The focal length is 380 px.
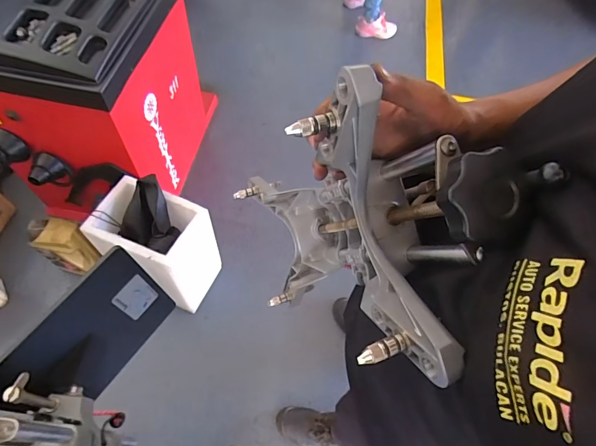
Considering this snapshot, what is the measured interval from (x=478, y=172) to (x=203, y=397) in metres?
1.275

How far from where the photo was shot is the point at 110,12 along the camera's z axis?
3.413 feet

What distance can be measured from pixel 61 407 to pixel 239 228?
100.8 cm

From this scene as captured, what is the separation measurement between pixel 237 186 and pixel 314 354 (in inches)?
38.27

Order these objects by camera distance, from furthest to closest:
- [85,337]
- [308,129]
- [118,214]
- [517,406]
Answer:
1. [118,214]
2. [85,337]
3. [308,129]
4. [517,406]

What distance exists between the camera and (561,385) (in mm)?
184

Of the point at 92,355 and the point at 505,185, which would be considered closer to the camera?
the point at 505,185

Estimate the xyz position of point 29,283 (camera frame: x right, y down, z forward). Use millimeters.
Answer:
(-965, 218, 1373)

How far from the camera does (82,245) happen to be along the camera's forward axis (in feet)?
4.112

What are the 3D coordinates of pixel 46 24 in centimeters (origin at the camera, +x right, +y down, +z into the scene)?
(-65.2, -51.7, 99.0)

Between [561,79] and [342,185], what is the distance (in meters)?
0.242

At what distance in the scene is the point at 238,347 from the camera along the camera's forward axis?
1388 mm

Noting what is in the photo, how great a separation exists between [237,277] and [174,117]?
0.782 m

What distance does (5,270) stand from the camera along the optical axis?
1.409 m

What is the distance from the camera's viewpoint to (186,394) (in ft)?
4.160

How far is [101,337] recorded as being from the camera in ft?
2.075

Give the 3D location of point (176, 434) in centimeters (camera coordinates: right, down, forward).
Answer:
(-38.0, 66.0, 119.2)

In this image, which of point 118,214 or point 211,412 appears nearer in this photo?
point 118,214

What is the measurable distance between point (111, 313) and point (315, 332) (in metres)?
0.951

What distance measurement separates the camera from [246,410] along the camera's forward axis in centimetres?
128.8

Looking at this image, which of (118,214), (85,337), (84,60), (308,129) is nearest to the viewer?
(308,129)

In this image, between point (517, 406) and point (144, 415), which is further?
point (144, 415)

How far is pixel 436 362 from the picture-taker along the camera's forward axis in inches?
10.87
